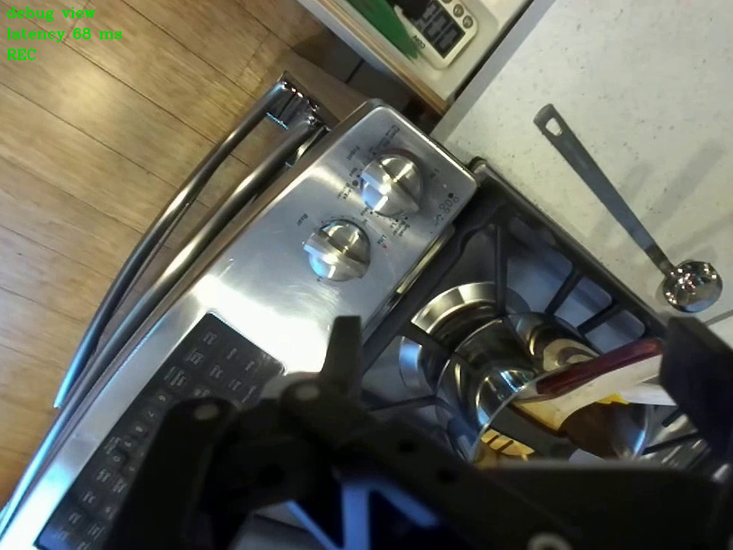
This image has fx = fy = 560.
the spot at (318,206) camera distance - 18 in.
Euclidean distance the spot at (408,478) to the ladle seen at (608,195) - 20 in.
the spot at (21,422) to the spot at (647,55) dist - 63 in.
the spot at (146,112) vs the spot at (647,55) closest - The spot at (647,55).
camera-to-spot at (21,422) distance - 58 in.
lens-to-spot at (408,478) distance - 3 in.
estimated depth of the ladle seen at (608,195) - 21 in.
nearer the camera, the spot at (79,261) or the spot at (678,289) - The spot at (678,289).
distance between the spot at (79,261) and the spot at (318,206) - 43 in.
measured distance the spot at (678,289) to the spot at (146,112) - 44 in.
